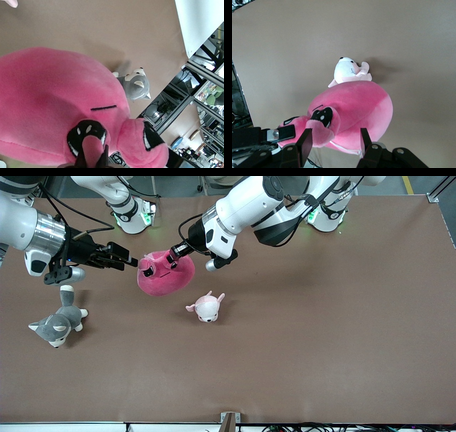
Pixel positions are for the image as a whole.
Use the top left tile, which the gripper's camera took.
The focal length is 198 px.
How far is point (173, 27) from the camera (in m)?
0.912
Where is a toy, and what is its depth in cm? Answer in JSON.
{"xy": [33, 107], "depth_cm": 17.4}
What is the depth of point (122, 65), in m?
0.837
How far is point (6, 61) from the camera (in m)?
0.192
